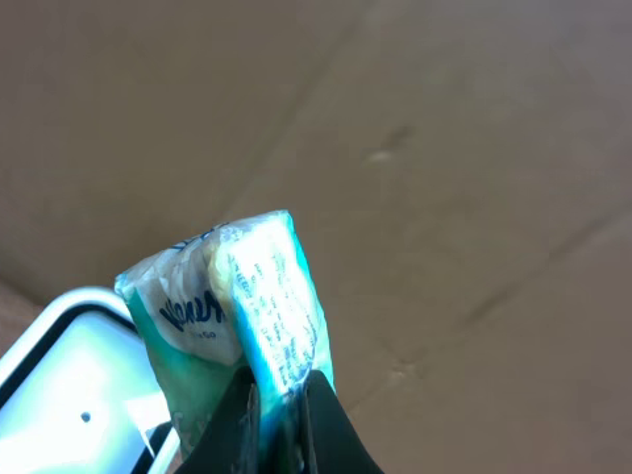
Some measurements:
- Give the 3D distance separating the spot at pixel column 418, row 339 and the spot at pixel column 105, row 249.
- Looks like 7.8 in.
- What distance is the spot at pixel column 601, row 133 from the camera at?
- About 7.0 in from the camera.
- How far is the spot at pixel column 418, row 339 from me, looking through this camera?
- Approximately 10.2 in.
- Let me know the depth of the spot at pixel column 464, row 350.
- Maybe 10.1 in.
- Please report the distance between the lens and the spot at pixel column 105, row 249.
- It's about 10.2 in away.
